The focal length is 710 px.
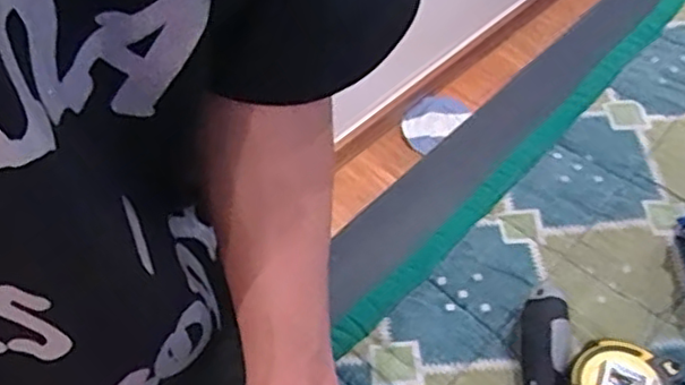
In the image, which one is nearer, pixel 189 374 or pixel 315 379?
pixel 315 379

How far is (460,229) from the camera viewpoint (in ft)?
1.755

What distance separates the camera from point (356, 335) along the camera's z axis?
0.481 m

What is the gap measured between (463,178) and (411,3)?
0.255 m

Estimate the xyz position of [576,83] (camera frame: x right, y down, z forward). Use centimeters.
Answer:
(20.1, -9.3, 62.7)

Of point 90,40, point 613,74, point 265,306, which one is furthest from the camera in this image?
point 613,74

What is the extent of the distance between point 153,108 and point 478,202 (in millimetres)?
318

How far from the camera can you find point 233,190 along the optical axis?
355 millimetres

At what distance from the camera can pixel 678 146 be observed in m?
0.580

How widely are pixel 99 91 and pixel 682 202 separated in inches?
17.38

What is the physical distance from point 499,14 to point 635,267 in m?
1.680

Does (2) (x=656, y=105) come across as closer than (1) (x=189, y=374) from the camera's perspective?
No

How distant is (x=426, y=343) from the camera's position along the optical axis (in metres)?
0.471

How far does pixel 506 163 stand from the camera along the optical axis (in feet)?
1.884

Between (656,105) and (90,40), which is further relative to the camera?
(656,105)

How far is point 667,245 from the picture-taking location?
525 millimetres

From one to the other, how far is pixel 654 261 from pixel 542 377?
144 millimetres

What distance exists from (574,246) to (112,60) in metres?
0.375

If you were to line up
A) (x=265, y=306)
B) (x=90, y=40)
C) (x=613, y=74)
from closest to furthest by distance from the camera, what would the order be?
(x=90, y=40)
(x=265, y=306)
(x=613, y=74)

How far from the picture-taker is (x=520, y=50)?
184.8cm

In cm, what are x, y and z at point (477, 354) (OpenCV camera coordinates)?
(9.0, 10.9, 46.9)

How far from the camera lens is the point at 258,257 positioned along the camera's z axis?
360 mm

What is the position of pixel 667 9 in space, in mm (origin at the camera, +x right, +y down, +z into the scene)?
(300, -167, 683)
